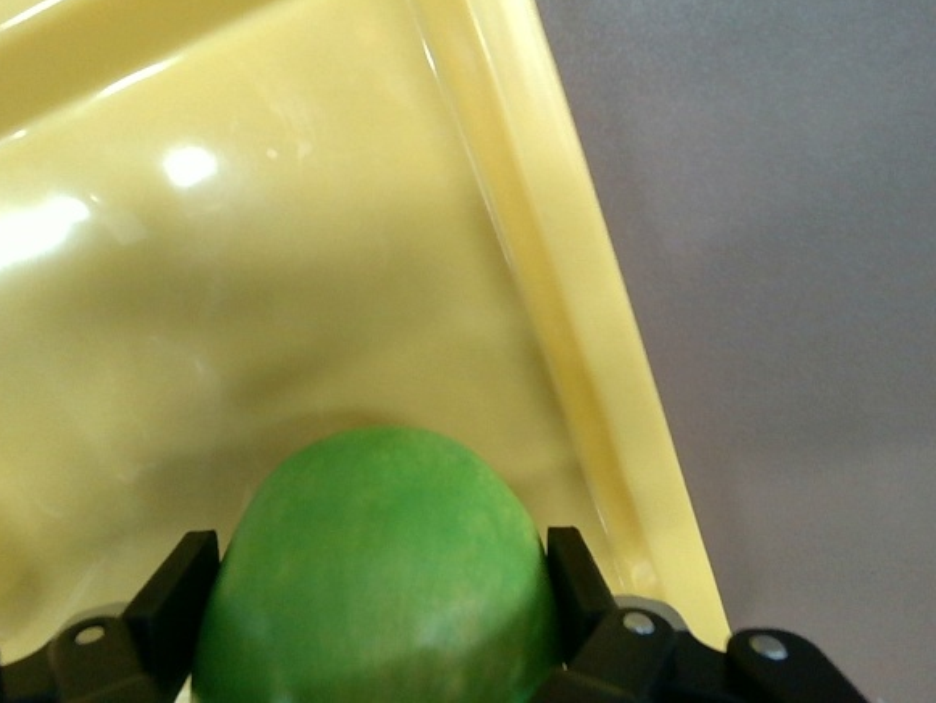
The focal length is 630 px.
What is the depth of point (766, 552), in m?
0.198
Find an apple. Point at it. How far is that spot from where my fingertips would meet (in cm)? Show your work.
Where the fingertips would meet: pixel (383, 545), depth ≈ 16.4 cm
Apple: pixel (382, 578), depth ≈ 11.2 cm
Ahead = object depth - fingertip depth = 11.2 - 16.4 = -5.2 cm
Right of the fingertips ≈ 0.3 cm
Down from the fingertips ≈ -1.3 cm
Straight-line distance = √(ahead² + right² + down²) = √((-5.2)² + 0.3² + (-1.3)²) = 5.4 cm
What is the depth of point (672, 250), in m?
0.169
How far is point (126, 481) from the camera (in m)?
0.205
